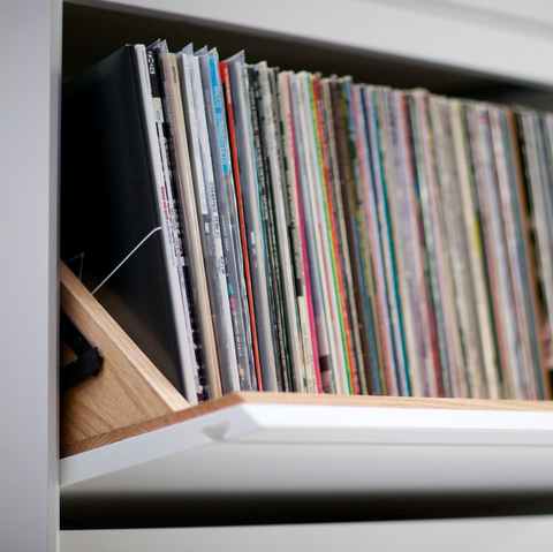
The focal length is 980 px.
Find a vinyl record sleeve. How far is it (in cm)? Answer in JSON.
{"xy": [115, 205], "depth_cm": 91.3}
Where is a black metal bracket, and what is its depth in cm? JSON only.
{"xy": [82, 352], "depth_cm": 88.5}
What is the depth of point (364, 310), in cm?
102.9
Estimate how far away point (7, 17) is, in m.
0.906
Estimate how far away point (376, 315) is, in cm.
104.2
